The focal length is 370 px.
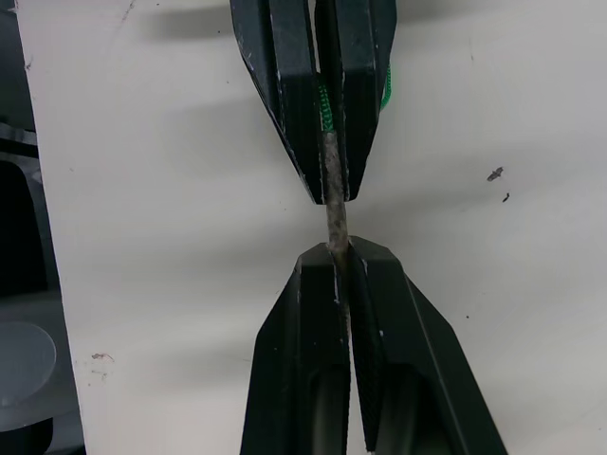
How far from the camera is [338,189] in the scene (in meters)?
0.08

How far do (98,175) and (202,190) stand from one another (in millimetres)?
39

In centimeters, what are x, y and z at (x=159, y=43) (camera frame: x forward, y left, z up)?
(14.0, 5.5, 6.9)

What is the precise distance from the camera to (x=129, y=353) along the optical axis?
0.13 m

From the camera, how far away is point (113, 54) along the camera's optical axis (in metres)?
0.14

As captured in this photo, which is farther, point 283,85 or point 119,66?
point 119,66

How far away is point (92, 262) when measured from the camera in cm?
13.3

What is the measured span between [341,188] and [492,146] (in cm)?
8.6

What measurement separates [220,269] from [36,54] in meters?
0.11

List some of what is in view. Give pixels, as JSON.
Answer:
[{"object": "lace", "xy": [332, 214]}]

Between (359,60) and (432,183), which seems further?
(432,183)

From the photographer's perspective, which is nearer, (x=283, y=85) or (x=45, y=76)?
(x=283, y=85)

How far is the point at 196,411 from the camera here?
0.418ft

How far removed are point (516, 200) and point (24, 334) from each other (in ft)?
1.00

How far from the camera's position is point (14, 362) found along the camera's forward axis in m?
0.24

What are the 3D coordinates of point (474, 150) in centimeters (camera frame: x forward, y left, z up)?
(13.9, -6.4, 2.8)

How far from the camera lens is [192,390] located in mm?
128

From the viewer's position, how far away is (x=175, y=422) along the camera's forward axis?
0.417 feet
